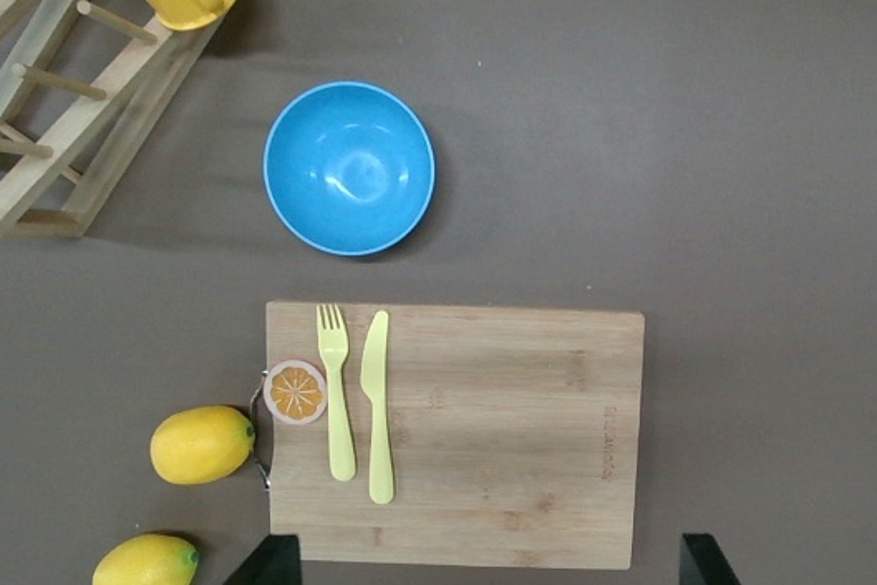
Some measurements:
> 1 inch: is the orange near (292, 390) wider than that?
Yes
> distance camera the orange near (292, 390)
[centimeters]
About 56.3 centimeters from the camera.
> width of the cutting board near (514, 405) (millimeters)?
323 millimeters wide.
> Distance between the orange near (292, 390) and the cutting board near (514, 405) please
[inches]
approx 7.7 inches
